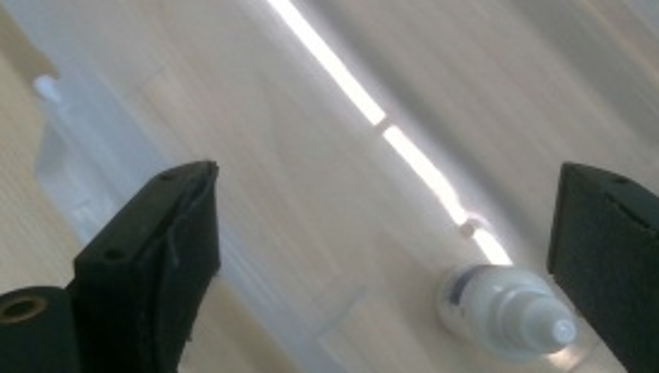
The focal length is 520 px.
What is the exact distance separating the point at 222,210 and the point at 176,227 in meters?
0.149

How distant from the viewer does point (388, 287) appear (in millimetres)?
226

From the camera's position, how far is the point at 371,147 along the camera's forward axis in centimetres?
23.2

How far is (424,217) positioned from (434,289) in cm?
3.1

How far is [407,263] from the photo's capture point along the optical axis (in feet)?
0.745

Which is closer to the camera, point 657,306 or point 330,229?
point 657,306

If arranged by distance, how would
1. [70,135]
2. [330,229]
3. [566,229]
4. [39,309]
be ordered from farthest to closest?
[330,229] > [70,135] > [566,229] > [39,309]

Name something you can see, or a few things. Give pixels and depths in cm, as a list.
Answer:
- small bottle (503,311): 18.3 cm

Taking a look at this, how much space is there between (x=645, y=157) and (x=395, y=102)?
4.64 inches

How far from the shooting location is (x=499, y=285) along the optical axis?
0.623 ft

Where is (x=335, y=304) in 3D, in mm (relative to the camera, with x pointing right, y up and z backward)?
(3, -50, -224)

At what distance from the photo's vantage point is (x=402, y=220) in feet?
0.751

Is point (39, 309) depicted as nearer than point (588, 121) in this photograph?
Yes

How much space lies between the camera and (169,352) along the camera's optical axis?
7.8 centimetres

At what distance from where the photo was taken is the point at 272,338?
0.222 m

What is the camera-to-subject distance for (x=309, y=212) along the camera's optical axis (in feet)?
0.747

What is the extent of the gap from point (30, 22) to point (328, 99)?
139 mm

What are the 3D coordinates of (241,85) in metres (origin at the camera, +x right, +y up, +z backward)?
(-0.039, 0.045, -0.232)
